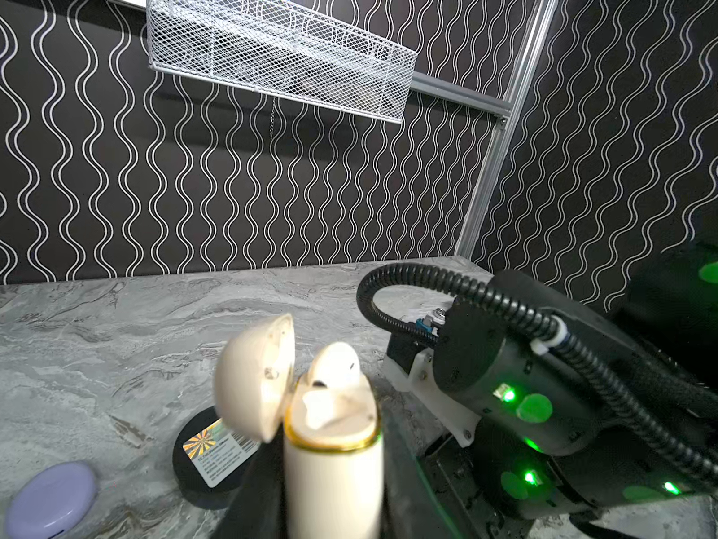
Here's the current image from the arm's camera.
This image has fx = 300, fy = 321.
Compute the depth of the spot at pixel (201, 369) in camera coordinates. Measure in centimetres. 36.2 cm
Estimate the camera's range to the spot at pixel (41, 262). Measure in centimetres. 44.5 cm
Distance, the spot at pixel (45, 307) to the cream case seen at (334, 486)? Measure in centimetres. 53.7 cm
Who's farther from the camera here, the cream case seen at (334, 486) or the spot at pixel (508, 390)? The spot at pixel (508, 390)
